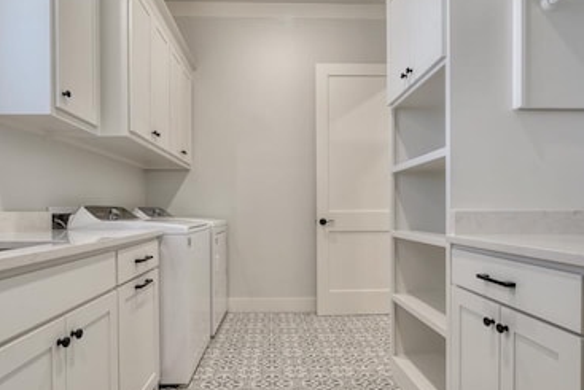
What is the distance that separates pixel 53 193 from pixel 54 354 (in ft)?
4.24

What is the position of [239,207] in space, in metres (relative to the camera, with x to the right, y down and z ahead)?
(-0.49, 0.13, 3.51)

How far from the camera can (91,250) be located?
1142 mm

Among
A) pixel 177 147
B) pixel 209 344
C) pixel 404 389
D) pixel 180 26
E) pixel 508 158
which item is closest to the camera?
pixel 508 158

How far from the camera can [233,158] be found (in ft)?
11.6

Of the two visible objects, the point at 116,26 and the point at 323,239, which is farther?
the point at 323,239

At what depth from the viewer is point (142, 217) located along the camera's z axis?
2.64 metres

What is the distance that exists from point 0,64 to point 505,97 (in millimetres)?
1951

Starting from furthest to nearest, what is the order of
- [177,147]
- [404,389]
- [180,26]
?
[180,26]
[177,147]
[404,389]

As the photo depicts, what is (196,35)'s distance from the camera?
355cm

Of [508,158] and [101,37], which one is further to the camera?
[101,37]

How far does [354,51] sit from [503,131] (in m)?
2.39

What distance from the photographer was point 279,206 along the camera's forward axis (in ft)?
11.6

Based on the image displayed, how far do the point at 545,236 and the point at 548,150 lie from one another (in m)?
0.34

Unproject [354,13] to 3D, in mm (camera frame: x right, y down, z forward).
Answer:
(545, -1609, 3590)

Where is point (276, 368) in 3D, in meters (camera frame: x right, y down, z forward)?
(-0.10, 1.01, 2.17)

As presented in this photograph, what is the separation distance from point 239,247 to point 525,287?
2.69m

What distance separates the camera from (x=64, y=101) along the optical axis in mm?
1638

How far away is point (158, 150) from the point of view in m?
2.57

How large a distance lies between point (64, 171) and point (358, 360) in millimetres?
2024

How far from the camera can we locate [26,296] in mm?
831

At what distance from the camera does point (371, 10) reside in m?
3.58

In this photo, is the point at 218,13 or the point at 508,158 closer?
the point at 508,158
